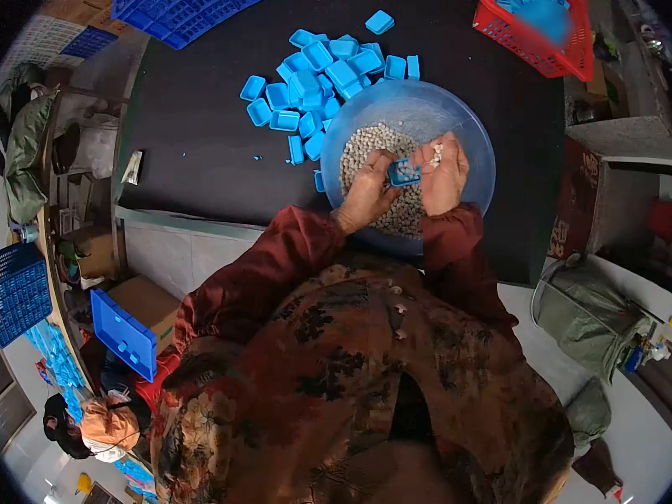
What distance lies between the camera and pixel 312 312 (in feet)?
0.694

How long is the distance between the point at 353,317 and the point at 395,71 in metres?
0.472

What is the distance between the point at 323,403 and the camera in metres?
0.148

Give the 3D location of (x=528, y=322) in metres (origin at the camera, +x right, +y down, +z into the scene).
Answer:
(1.198, 0.435, 1.230)

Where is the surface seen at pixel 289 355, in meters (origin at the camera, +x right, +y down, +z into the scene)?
(-0.035, 0.077, 0.180)

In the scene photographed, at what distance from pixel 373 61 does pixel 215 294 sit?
466 mm

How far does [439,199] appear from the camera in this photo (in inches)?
12.01

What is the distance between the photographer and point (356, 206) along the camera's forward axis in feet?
1.126

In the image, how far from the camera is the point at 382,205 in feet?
1.161

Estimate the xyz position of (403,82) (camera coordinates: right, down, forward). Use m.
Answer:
(0.117, -0.303, 0.376)

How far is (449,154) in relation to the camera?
286 mm

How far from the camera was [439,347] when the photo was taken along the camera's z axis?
19.7 cm

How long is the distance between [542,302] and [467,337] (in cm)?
151.2

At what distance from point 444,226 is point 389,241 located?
0.523 ft

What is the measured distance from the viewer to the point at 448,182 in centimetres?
29.0

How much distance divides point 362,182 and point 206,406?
305 mm

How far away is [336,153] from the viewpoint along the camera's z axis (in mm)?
426

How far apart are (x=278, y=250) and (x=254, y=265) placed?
0.121 feet
